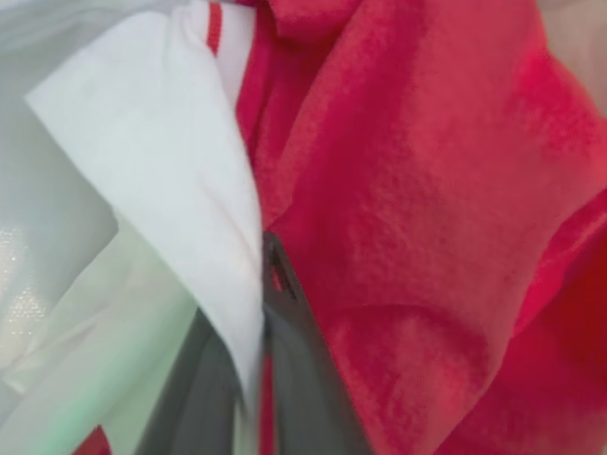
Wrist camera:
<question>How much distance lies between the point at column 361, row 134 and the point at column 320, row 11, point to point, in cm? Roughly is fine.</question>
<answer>3 centimetres</answer>
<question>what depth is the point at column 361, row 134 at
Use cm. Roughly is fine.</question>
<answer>The depth is 10 centimetres.</answer>
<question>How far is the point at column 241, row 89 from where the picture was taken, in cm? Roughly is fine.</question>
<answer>Maybe 10 centimetres.</answer>
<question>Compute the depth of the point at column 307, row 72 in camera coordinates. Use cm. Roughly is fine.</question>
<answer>11 centimetres from the camera.</answer>
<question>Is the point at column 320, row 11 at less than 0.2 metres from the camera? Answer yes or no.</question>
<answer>Yes</answer>
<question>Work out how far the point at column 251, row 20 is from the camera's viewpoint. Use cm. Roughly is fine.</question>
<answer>It's roughly 10 centimetres from the lens.</answer>
